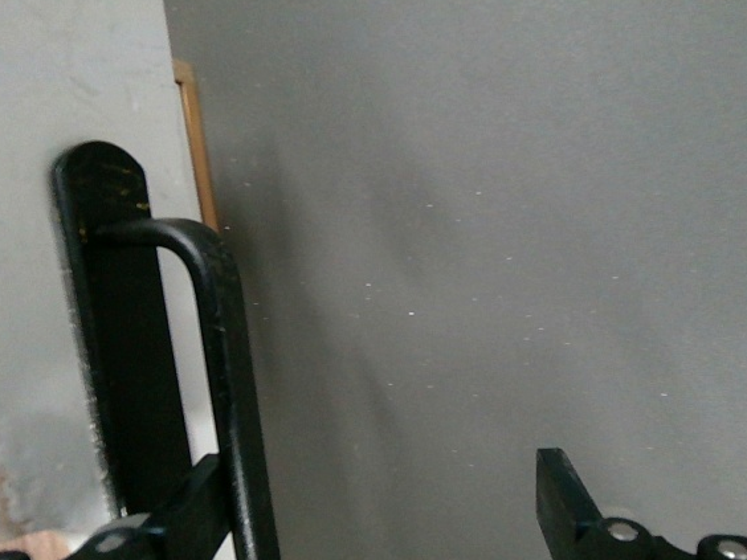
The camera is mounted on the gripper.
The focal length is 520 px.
| Image-frame vertical shift to point the fingers at the black bar handle seen at (239,391) | Up |
| the black bar handle seen at (239,391) left or right of hand | Left |
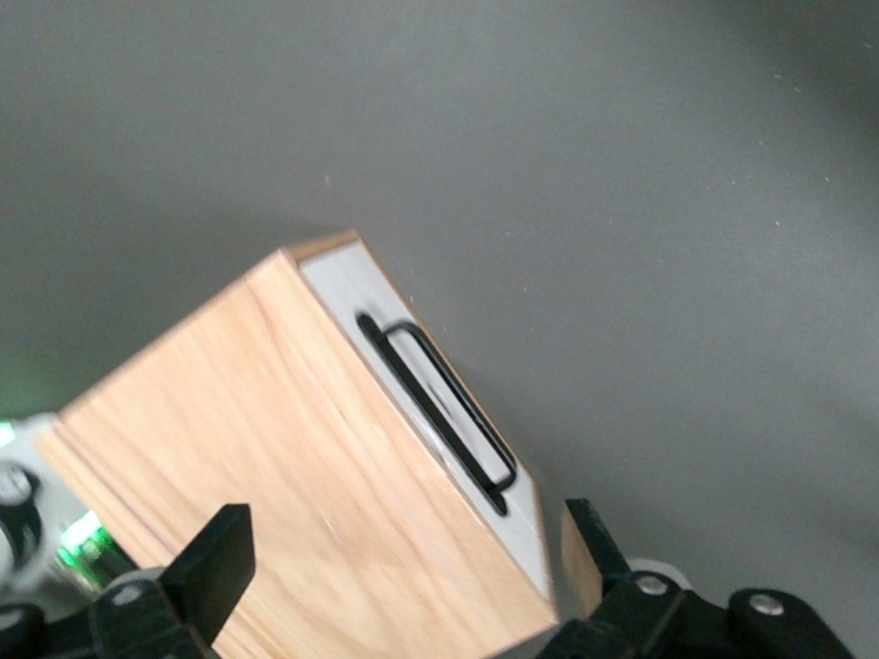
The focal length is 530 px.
| the box seen at (275,494) left or right of hand | Left |
